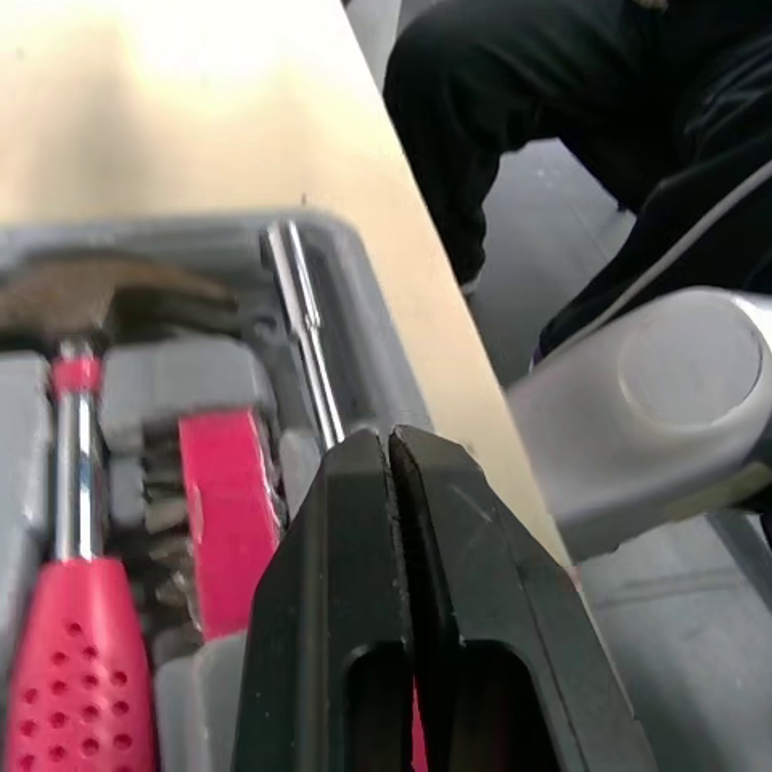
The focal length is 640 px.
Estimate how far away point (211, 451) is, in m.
0.125
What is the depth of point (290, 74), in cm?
25.2
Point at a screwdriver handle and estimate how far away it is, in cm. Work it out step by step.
Position in the image: (79, 711)
Opposite edges: (16, 665), (147, 665)
Apparent span = 147 - 16 = 131 px
Physical span ~ 2.1 cm
Distance = focal length * physical span / apparent span = 640 * 2.1 / 131 = 10.3 cm
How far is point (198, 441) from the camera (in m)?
0.126
